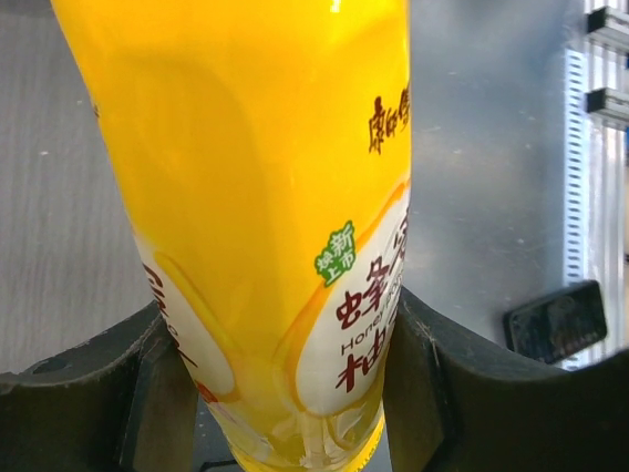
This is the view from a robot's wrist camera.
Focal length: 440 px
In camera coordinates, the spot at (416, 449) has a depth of 9.3 cm.
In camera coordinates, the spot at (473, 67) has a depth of 51.9 cm.
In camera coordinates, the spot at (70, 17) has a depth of 5.8 cm.
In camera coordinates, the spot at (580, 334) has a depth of 56.0 cm.
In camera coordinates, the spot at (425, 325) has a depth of 9.6 cm.
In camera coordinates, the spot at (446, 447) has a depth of 7.4 cm.
